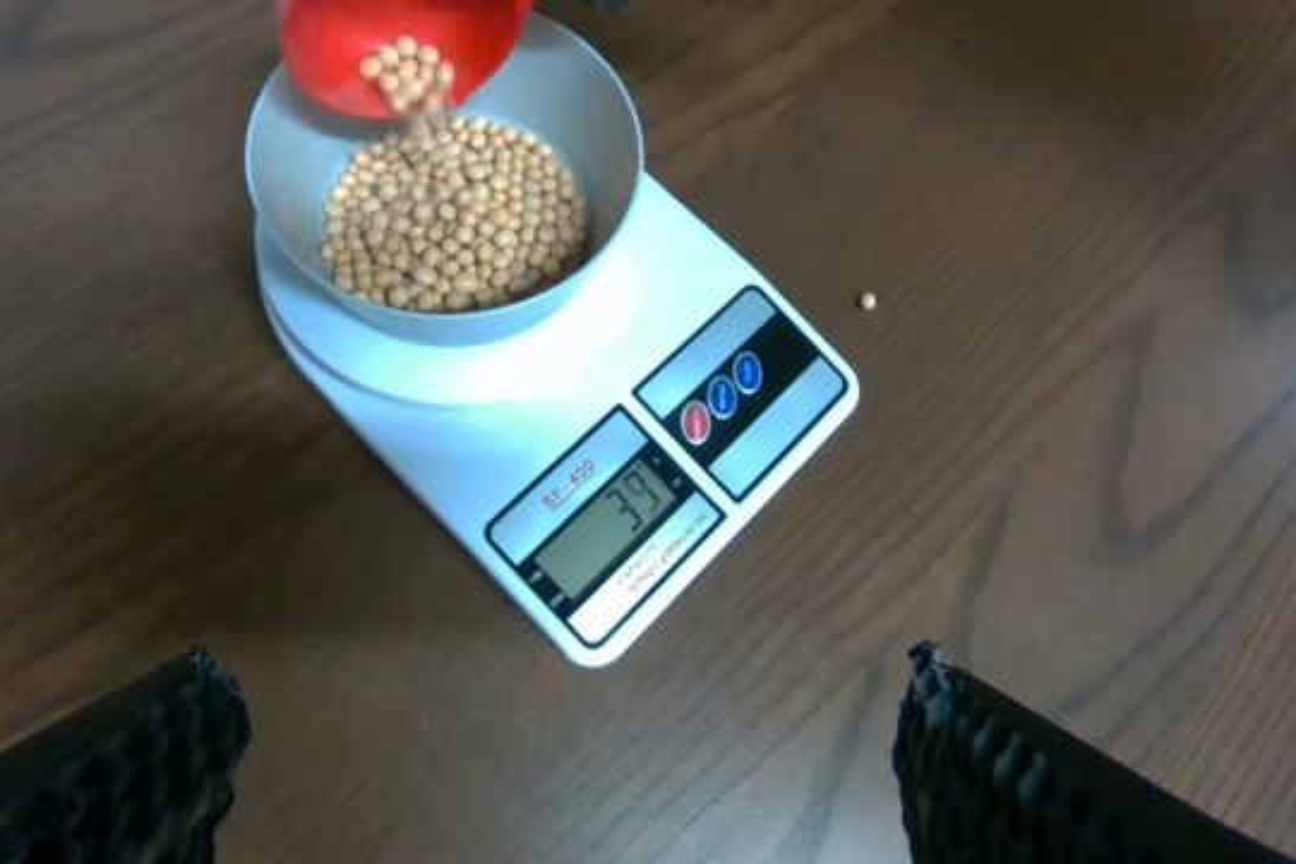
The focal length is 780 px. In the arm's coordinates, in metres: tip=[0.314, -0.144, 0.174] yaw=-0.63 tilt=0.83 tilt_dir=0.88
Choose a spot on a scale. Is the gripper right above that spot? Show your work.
Scale: at (692, 253)
Where the gripper would land: (536, 724)
Error right in the picture ≈ 0.055 m
Error up in the picture ≈ 0.171 m
Picture right, in the arm's axes = (cos(yaw), sin(yaw)) = (cos(-0.63), sin(-0.63)) = (0.808, -0.589)
Picture up, in the arm's axes = (-sin(yaw), cos(yaw)) = (0.589, 0.808)
Move = error right × picture right + error up × picture up = 0.055 × (0.808, -0.589) + 0.171 × (0.589, 0.808) = (0.145, 0.106) m
Goal = tip + move = (0.314, -0.144) + (0.145, 0.106) = (0.459, -0.038) m
Distance to move = √(0.145² + 0.106²) = 0.180 m
Lined up (within 0.02 m)? 0.180 ≥ 0.02, so no
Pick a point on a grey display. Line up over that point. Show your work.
Grey display: at (603, 522)
Where the gripper would land: (536, 724)
Error right in the picture ≈ 0.021 m
Error up in the picture ≈ 0.065 m
Picture right, in the arm's axes = (cos(yaw), sin(yaw)) = (cos(-0.63), sin(-0.63)) = (0.808, -0.589)
Picture up, in the arm's axes = (-sin(yaw), cos(yaw)) = (0.589, 0.808)
Move = error right × picture right + error up × picture up = 0.021 × (0.808, -0.589) + 0.065 × (0.589, 0.808) = (0.055, 0.040) m
Goal = tip + move = (0.314, -0.144) + (0.055, 0.040) = (0.369, -0.104) m
Distance to move = √(0.055² + 0.040²) = 0.068 m
Lined up already (within 0.02 m)? 0.068 ≥ 0.02, so no
